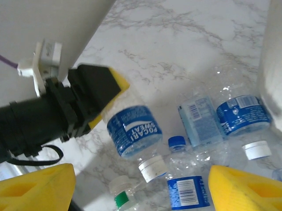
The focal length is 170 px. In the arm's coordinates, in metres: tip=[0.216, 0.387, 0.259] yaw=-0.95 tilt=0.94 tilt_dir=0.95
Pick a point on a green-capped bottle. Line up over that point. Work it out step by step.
Green-capped bottle: pixel (120, 200)
Spot straight below the gripper: (196, 183)
Gap right in the image ≈ -0.133 m
Gap up in the image ≈ -0.026 m
Image right, in the arm's axes = (cos(yaw), sin(yaw)) = (cos(-0.95), sin(-0.95)) = (0.582, -0.813)
Image up, in the arm's axes = (-sin(yaw), cos(yaw)) = (0.813, 0.582)
Move = gap right · image right + gap up · image up = -0.133 · (0.582, -0.813) + (-0.026) · (0.813, 0.582) = (-0.099, 0.093) m
New position = tip + move = (0.216, 0.387) + (-0.099, 0.093) = (0.117, 0.480) m
Length of the move = √((-0.099)² + 0.093²) = 0.136 m
Lined up already (within 0.02 m)? 0.136 ≥ 0.02, so no
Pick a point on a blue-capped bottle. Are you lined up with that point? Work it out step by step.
Blue-capped bottle: pixel (187, 184)
Spot straight below the gripper: (196, 183)
Gap right in the image ≈ -0.013 m
Gap up in the image ≈ -0.002 m
Image right, in the arm's axes = (cos(yaw), sin(yaw)) = (cos(-0.95), sin(-0.95)) = (0.582, -0.813)
Image up, in the arm's axes = (-sin(yaw), cos(yaw)) = (0.813, 0.582)
Move = gap right · image right + gap up · image up = -0.013 · (0.582, -0.813) + (-0.002) · (0.813, 0.582) = (-0.009, 0.009) m
New position = tip + move = (0.216, 0.387) + (-0.009, 0.009) = (0.207, 0.396) m
Length of the move = √((-0.009)² + 0.009²) = 0.013 m
Lined up (within 0.02 m)? 0.013 < 0.02, so yes
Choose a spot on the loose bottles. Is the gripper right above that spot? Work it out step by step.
Loose bottles: pixel (198, 127)
Spot straight below the gripper: (196, 183)
Gap right in the image ≈ 0.015 m
Gap up in the image ≈ 0.081 m
Image right, in the arm's axes = (cos(yaw), sin(yaw)) = (cos(-0.95), sin(-0.95)) = (0.582, -0.813)
Image up, in the arm's axes = (-sin(yaw), cos(yaw)) = (0.813, 0.582)
Move = gap right · image right + gap up · image up = 0.015 · (0.582, -0.813) + 0.081 · (0.813, 0.582) = (0.075, 0.035) m
New position = tip + move = (0.216, 0.387) + (0.075, 0.035) = (0.291, 0.422) m
Length of the move = √(0.075² + 0.035²) = 0.083 m
Lined up (within 0.02 m)? 0.083 ≥ 0.02, so no
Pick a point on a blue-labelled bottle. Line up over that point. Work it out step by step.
Blue-labelled bottle: pixel (242, 114)
Spot straight below the gripper: (196, 183)
Gap right in the image ≈ 0.078 m
Gap up in the image ≈ 0.089 m
Image right, in the arm's axes = (cos(yaw), sin(yaw)) = (cos(-0.95), sin(-0.95)) = (0.582, -0.813)
Image up, in the arm's axes = (-sin(yaw), cos(yaw)) = (0.813, 0.582)
Move = gap right · image right + gap up · image up = 0.078 · (0.582, -0.813) + 0.089 · (0.813, 0.582) = (0.118, -0.012) m
New position = tip + move = (0.216, 0.387) + (0.118, -0.012) = (0.334, 0.375) m
Length of the move = √(0.118² + (-0.012)²) = 0.119 m
Lined up already (within 0.02 m)? 0.119 ≥ 0.02, so no
